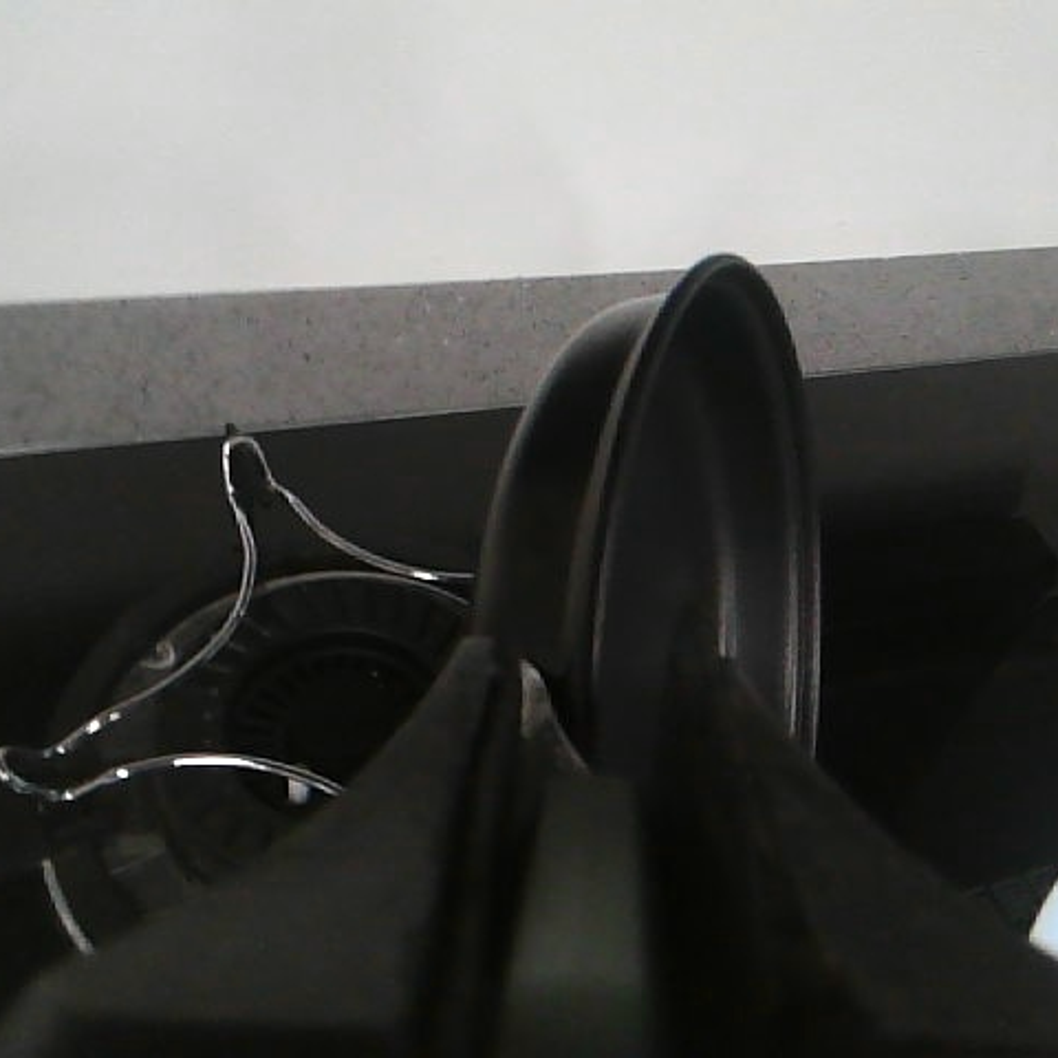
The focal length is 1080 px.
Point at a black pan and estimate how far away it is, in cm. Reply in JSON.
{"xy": [653, 519], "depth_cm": 22.2}
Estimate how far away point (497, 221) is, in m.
0.555
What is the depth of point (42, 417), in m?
0.460
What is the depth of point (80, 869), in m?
0.319
